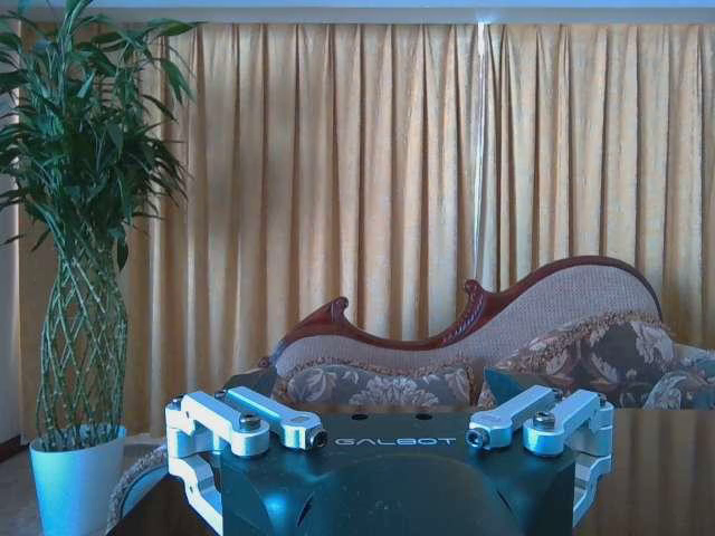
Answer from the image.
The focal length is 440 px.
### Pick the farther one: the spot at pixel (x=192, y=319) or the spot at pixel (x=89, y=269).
spot at pixel (x=192, y=319)

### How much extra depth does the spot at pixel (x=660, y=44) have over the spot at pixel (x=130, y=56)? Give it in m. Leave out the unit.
0.62

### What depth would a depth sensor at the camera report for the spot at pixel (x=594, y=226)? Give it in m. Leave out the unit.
2.39

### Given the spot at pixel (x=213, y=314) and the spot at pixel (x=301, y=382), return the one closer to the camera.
spot at pixel (x=301, y=382)

